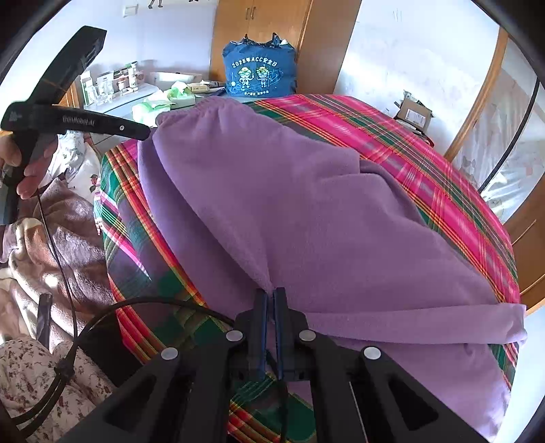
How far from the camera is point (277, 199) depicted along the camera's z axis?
0.18m

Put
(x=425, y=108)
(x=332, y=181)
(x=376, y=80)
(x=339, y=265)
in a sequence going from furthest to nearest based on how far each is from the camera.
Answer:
(x=376, y=80)
(x=425, y=108)
(x=332, y=181)
(x=339, y=265)

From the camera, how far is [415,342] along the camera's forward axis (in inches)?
4.52

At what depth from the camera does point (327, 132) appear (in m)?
0.32

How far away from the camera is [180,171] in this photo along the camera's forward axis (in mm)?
175

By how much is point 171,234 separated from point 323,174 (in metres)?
0.15

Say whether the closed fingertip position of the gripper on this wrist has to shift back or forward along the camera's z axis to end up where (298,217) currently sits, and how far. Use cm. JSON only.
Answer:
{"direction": "forward", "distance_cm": 4.0}

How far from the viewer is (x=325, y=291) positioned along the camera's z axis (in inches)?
5.41

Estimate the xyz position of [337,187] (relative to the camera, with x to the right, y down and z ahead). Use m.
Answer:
(0.064, -0.049, 0.188)

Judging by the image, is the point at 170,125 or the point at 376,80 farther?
the point at 376,80

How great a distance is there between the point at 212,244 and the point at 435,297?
192 mm

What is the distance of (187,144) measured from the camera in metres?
0.20

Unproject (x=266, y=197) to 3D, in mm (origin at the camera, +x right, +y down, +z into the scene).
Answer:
(-3, -36, 179)

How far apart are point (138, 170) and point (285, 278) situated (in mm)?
192

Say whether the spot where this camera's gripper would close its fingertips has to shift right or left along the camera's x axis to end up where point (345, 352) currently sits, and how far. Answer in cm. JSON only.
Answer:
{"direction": "right", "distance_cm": 2.8}

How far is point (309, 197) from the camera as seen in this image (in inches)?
7.12

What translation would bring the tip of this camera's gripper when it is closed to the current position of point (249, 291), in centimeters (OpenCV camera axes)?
(-1.5, -0.3, 0.3)

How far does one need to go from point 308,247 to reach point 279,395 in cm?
10.7

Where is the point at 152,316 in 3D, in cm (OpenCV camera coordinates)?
(-8.7, 5.6, 12.8)

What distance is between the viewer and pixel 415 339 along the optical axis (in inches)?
4.55

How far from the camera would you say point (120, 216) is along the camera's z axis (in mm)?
173

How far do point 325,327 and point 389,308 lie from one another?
54 mm

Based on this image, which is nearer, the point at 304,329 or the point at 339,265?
the point at 304,329

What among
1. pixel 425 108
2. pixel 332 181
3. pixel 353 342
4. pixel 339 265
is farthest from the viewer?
pixel 425 108

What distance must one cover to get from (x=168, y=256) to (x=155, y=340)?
0.07 meters

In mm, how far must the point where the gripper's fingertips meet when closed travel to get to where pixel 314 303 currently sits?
29
